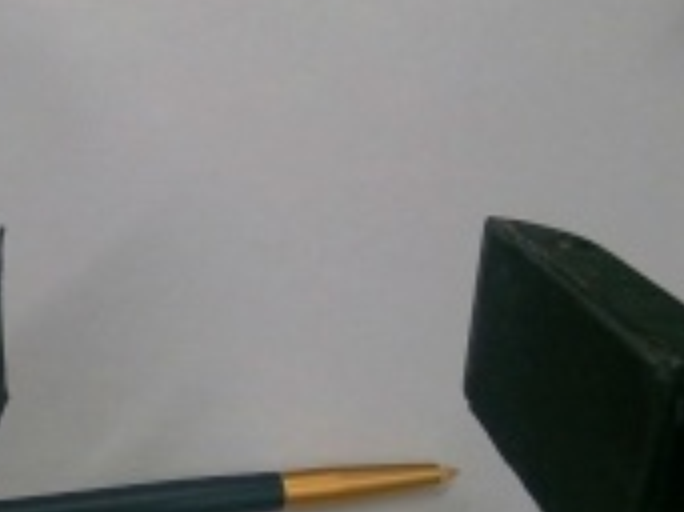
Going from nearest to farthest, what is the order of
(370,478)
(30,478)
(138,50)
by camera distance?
(30,478) < (370,478) < (138,50)

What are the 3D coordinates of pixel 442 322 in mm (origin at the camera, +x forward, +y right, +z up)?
(211, 22, -15)

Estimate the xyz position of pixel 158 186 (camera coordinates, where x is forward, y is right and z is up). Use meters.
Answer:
(0.199, -0.043, 0.016)

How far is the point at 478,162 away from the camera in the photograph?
0.797ft

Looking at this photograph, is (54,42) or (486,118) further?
(486,118)

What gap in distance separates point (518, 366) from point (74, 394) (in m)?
0.097

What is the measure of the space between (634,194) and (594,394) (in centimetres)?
18.1

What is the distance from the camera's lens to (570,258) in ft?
0.326

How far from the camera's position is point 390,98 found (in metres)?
0.244

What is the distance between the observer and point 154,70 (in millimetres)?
218

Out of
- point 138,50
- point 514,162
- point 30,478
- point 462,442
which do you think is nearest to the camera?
point 30,478

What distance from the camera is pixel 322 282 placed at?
20.3cm

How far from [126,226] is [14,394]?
48 millimetres

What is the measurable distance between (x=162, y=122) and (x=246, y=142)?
22mm

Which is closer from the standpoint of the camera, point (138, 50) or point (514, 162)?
point (138, 50)

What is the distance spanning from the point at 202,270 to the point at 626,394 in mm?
122

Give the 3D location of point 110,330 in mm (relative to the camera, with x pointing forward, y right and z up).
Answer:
(175, -48, -15)

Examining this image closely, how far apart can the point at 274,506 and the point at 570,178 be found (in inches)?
5.23

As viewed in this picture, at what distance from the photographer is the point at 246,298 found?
0.193m

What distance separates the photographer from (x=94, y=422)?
164 mm

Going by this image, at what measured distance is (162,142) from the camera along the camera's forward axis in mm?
206

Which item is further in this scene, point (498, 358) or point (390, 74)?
point (390, 74)

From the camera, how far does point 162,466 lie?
16.5 cm
